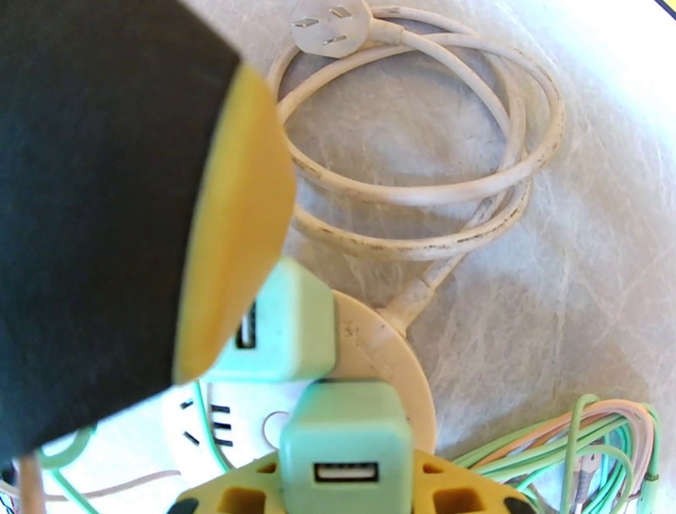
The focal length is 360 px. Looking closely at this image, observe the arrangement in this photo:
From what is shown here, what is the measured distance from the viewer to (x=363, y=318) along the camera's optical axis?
10.5cm

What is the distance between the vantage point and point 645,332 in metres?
0.12

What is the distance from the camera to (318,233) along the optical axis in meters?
0.13

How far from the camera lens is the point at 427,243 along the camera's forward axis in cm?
12.0

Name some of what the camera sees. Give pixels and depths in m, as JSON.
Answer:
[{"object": "round socket", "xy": [380, 356], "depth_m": 0.104}, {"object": "mint-green USB charger", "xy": [346, 432], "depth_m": 0.059}]

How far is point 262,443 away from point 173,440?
0.04 meters

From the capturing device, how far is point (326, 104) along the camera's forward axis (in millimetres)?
145

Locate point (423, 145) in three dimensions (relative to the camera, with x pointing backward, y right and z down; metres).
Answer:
(-0.139, 0.032, -0.055)

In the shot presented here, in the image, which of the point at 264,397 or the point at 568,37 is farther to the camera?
the point at 568,37

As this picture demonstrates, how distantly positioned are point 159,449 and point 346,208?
15.1 centimetres

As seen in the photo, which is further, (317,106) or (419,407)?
(317,106)

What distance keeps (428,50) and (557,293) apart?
0.12 meters

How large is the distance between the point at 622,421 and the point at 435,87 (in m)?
0.17

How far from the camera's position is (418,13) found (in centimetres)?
14.0

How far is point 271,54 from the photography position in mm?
151

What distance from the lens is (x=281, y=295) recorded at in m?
0.07

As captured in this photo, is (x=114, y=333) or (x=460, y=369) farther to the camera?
(x=460, y=369)

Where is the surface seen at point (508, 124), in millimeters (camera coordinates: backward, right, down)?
(-132, 69, -66)
